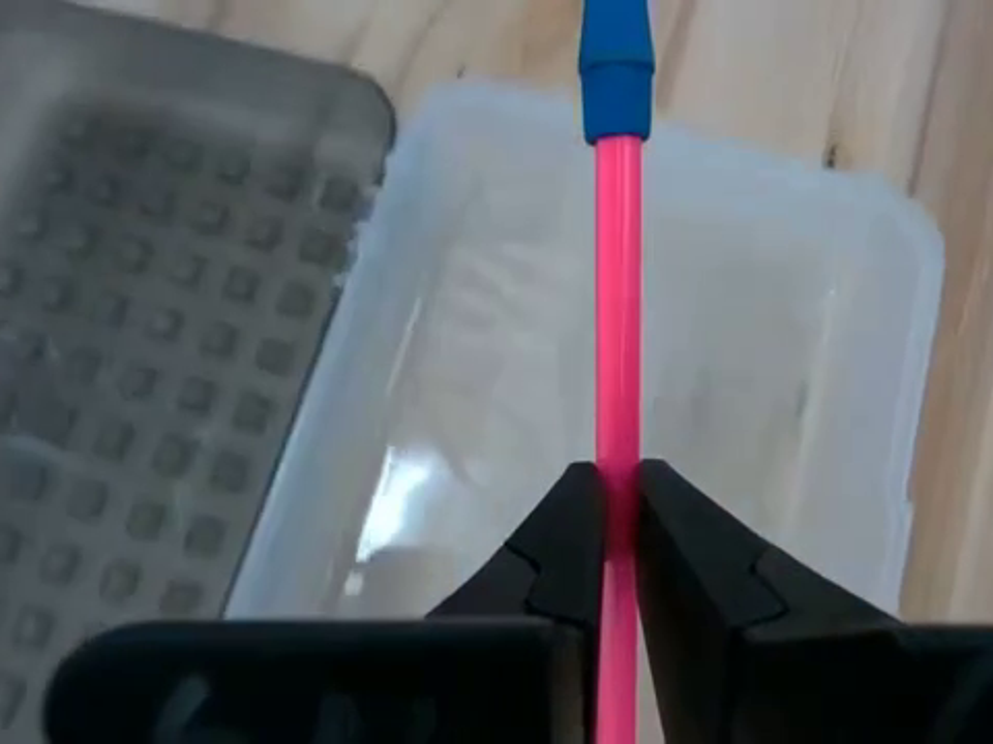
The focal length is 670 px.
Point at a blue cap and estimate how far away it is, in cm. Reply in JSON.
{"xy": [619, 34], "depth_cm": 9.9}
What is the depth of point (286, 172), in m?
0.199
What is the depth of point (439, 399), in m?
0.182
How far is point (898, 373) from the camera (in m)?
0.185
